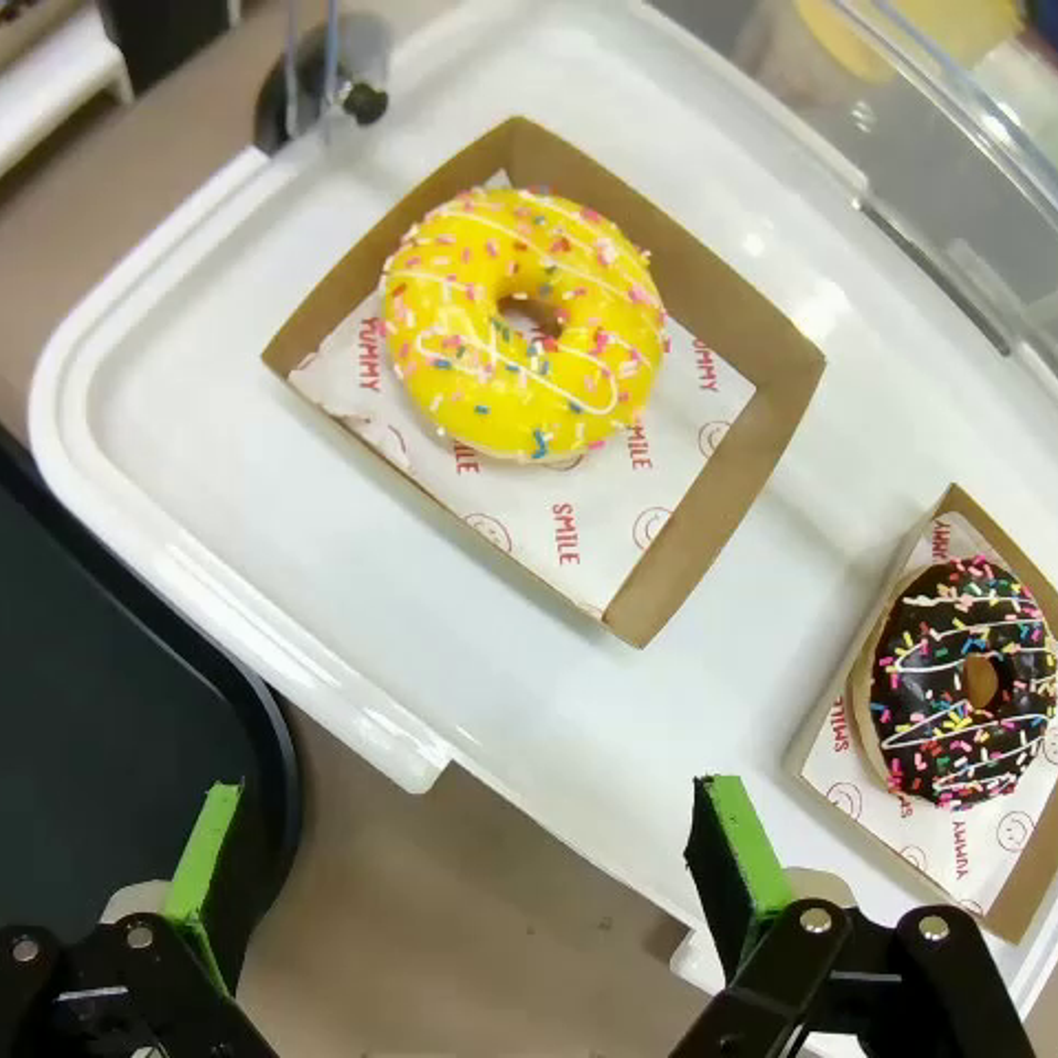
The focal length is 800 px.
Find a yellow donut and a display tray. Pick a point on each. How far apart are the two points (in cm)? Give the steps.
Yellow donut: at (514, 395), depth ≈ 22.9 cm
Display tray: at (210, 474), depth ≈ 23.9 cm
Gap across the image ≈ 9.9 cm
Depth gap = 23.9 - 22.9 = 1.0 cm
Distance = sqrt(gap across the image^2 + depth gap^2) = sqrt(9.9^2 + 1.0^2) = 10.0 cm
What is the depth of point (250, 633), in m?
0.219
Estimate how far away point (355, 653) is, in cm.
24.1
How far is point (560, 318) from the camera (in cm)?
24.9
